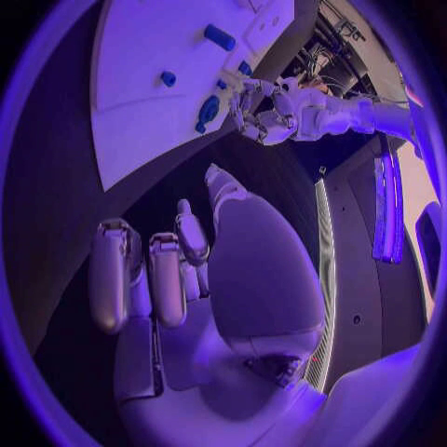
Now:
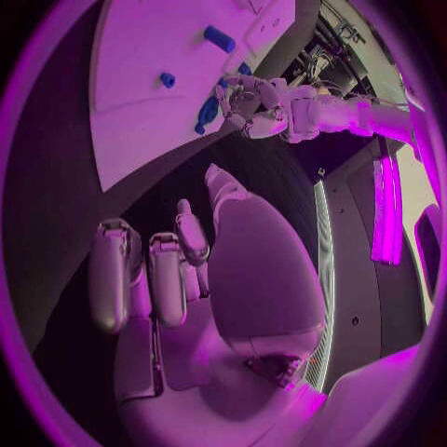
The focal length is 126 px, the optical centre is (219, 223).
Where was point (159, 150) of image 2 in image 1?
[160, 149]
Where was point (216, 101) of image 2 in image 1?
[217, 100]
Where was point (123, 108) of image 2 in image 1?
[123, 107]
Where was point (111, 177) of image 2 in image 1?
[112, 177]
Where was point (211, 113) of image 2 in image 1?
[212, 111]
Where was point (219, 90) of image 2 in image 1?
[220, 89]
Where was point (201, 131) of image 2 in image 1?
[202, 130]
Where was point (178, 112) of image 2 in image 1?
[178, 111]
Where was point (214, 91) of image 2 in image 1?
[215, 90]
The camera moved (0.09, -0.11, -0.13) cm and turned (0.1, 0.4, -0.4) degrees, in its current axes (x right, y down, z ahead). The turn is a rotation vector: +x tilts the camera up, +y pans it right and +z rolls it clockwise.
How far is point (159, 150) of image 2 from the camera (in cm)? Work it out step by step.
In image 1: (160, 149)
Lens distortion: too large to triangulate
Depth ≈ 21.5 cm
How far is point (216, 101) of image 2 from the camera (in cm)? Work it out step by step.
In image 1: (217, 100)
Lens distortion: small
Corrected for the turn = (217, 100) rotated by (-0.1, -0.4, 0.4) degrees = (217, 100)
Shift in x = 217 - 216 = 1 px, too small to triangulate
Depth ≈ 23.7 cm
